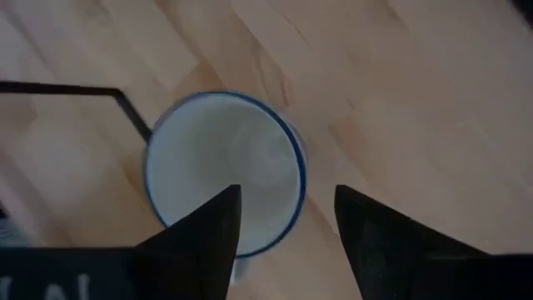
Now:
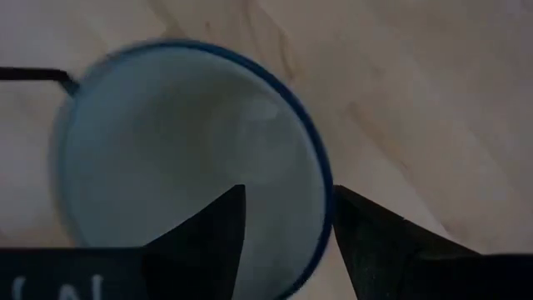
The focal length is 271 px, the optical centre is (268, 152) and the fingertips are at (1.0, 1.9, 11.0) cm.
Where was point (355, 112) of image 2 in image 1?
[335, 132]
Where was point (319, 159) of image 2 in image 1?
[299, 169]
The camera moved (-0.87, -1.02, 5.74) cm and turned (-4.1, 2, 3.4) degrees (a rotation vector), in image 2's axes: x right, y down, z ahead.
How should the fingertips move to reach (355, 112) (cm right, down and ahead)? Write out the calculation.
Same point in image 1: (335, 132)
Lens distortion: small
Corrected for the turn = (335, 132) rotated by (4.1, -2, -3.4) degrees = (324, 109)
Parallax in x = 324 - 355 = -31 px
Pixels from centre = 324 - 268 = 56 px
Depth = (focal length · move right - pixels from centre · move ahead) / parallax = (271 · (-0.87) - 56 · 5.74) / (-31) = (-235.77 - 321.44) / (-31) = -557.21 / (-31) = 18.0 cm
Right of the camera = (x - centre x) · depth / focal length = (355 - 268) · 18.0 / 271 = 5.8 cm
Down from the camera = (y - centre y) · depth / focal length = (112 - 152) · 18.0 / 271 = -2.7 cm
From the fingertips = (right, down, depth) - fingertips = (5.8, -2.7, 18.0) - (1.0, 1.9, 11.0) = (4.8, -4.6, 7.0) cm
Between the fingers? no
